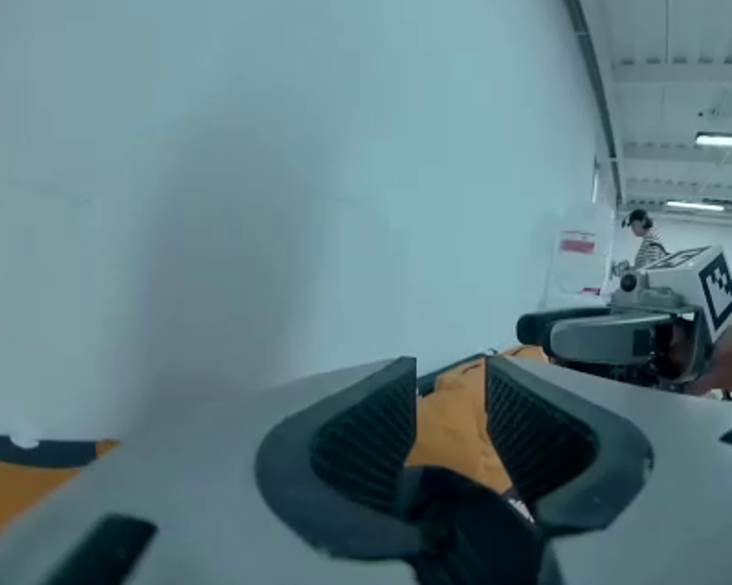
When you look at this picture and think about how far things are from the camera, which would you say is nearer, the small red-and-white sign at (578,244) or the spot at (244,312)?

Pretty sure it's the spot at (244,312).

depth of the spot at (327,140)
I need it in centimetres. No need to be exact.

39 cm or so.

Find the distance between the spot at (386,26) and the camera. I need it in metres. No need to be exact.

It's 0.36 m away.

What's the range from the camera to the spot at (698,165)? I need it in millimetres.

Roughly 1638 mm from the viewpoint.

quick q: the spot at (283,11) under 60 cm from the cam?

yes

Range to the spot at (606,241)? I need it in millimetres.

Depth: 906 mm.

